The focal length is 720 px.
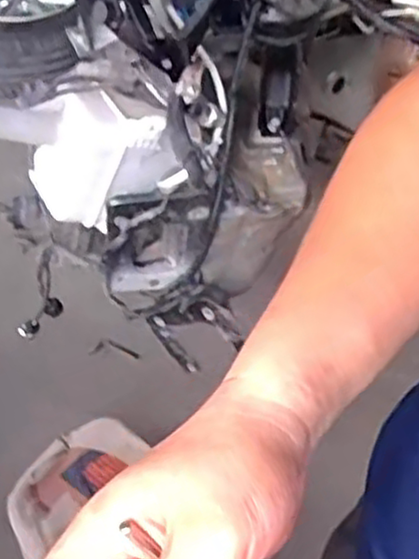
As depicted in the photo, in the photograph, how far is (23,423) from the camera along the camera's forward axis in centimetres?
158.0

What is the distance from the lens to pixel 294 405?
1.004 feet

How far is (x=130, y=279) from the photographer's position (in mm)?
1074

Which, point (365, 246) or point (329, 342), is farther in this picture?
point (365, 246)

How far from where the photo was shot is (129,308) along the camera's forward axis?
1.117m

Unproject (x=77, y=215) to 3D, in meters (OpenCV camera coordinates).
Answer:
(-0.189, -0.087, 1.026)

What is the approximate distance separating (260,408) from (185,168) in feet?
2.049

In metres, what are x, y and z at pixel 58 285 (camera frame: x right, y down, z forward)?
(-0.340, 0.017, 1.594)

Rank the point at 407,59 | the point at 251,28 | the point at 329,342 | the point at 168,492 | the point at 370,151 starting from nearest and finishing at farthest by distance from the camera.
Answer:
the point at 168,492, the point at 329,342, the point at 370,151, the point at 251,28, the point at 407,59

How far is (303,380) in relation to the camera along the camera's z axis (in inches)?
12.31

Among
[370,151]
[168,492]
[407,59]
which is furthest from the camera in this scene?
[407,59]

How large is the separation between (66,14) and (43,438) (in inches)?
53.49

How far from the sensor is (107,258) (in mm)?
1049

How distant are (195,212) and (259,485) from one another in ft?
2.409

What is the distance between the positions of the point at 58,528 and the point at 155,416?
537 millimetres

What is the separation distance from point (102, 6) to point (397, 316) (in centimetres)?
54.8

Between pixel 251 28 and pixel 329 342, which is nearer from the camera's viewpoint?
pixel 329 342

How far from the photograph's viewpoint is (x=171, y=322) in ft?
3.832

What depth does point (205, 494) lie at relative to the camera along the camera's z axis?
26.3cm

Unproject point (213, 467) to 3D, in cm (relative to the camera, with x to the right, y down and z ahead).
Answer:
(0.1, 7.3, 27.2)

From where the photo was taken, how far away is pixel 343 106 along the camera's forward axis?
1.368 m

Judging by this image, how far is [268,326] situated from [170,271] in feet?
2.456

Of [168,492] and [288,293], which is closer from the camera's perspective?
[168,492]
